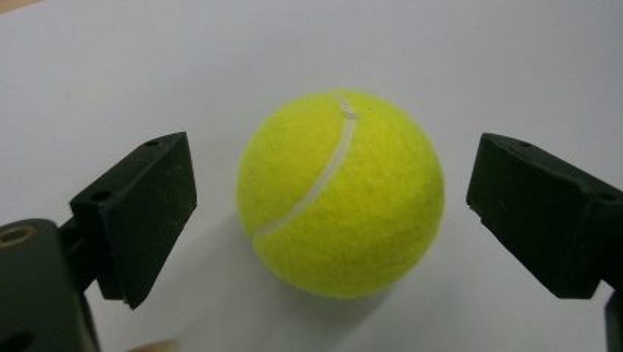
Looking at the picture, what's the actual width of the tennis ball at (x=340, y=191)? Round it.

6 cm

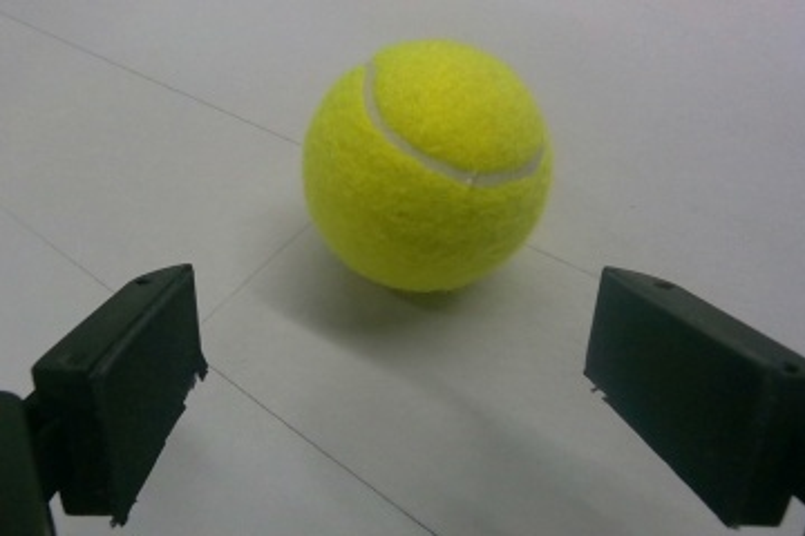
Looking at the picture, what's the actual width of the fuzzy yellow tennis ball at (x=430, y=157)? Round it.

6 cm

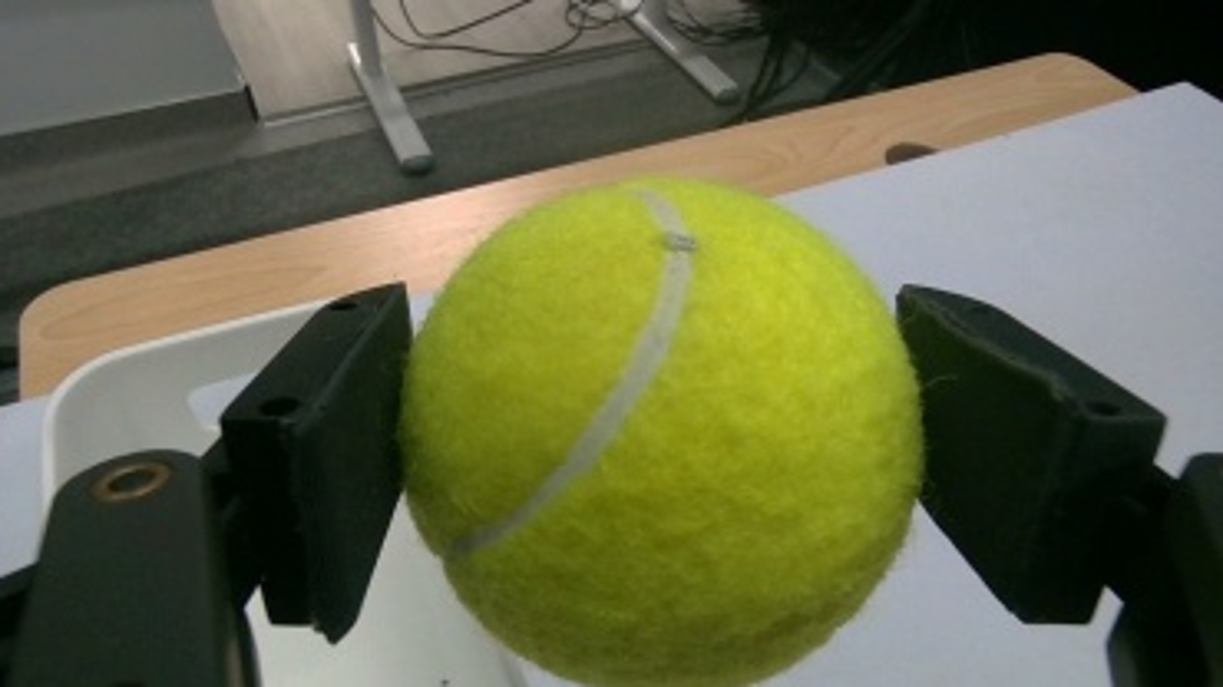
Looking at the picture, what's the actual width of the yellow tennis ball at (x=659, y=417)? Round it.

6 cm

